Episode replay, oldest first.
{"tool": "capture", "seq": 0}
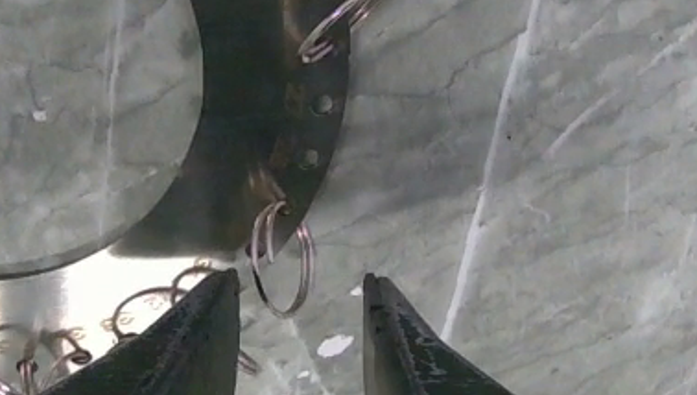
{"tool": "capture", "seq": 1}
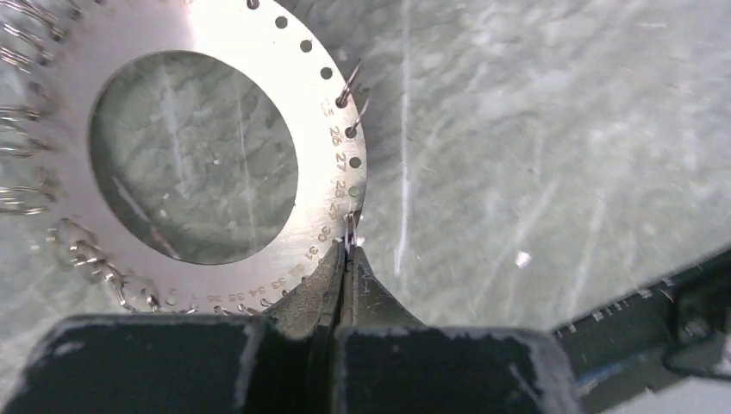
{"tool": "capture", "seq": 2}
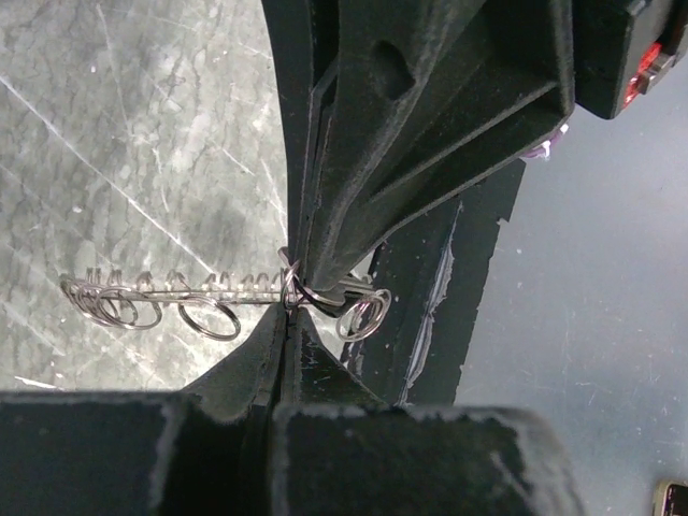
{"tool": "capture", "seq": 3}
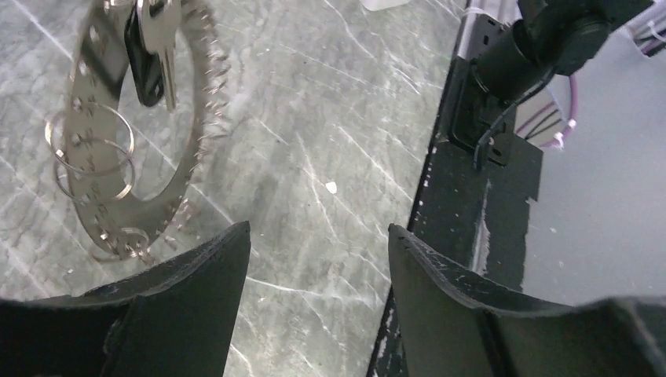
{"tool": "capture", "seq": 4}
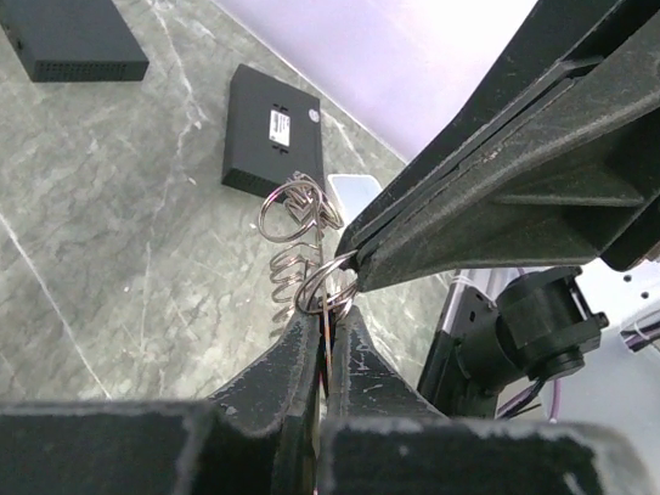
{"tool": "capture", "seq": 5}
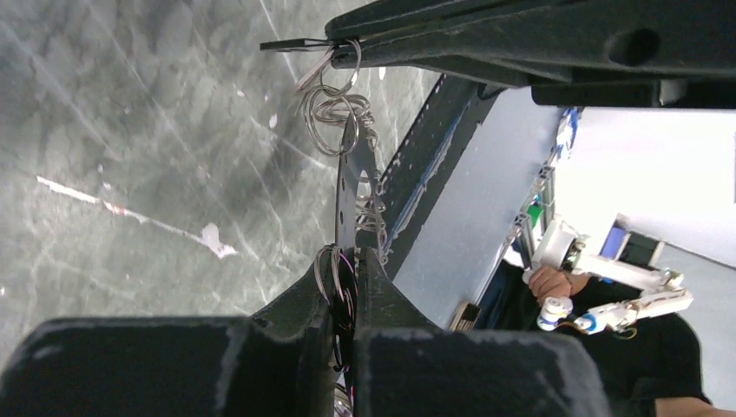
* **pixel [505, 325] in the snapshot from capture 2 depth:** 457 mm
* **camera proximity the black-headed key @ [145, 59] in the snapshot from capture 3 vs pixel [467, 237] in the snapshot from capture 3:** The black-headed key @ [145, 59] in the snapshot from capture 3
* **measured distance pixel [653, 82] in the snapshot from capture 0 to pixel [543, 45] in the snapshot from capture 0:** 27 mm
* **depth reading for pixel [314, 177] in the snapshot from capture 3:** 278 mm
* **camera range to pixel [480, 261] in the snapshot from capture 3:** 294 mm
